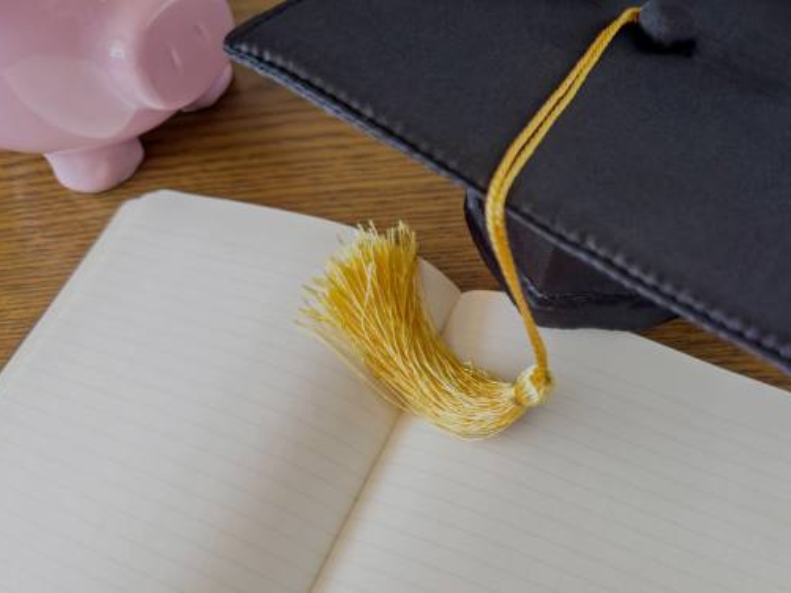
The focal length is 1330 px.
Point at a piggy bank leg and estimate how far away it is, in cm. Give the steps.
Position in the image: (97, 166)
Endpoints: (56, 174), (142, 158)
Apparent size = sqrt((142 - 56)^2 + (174 - 158)^2) = 87 px
Physical size: about 3.3 cm
Distance from the camera = focal length * physical size / apparent size = 1330 * 3.3 / 87 = 50.4 cm
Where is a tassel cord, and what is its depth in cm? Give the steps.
Position in the image: (512, 172)
Endpoints: (521, 402), (629, 8)
Apparent size = sqrt((629 - 521)^2 + (402 - 8)^2) = 409 px
Physical size: about 11.6 cm
Distance from the camera = focal length * physical size / apparent size = 1330 * 11.6 / 409 = 37.7 cm
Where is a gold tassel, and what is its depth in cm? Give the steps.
Position in the image: (401, 317)
Endpoints: (386, 396), (632, 8)
Apparent size = sqrt((632 - 386)^2 + (396 - 8)^2) = 459 px
Physical size: about 15.7 cm
Distance from the camera = focal length * physical size / apparent size = 1330 * 15.7 / 459 = 45.5 cm
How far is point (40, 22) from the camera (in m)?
0.415
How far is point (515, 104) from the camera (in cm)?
37.8
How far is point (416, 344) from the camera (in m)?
0.453
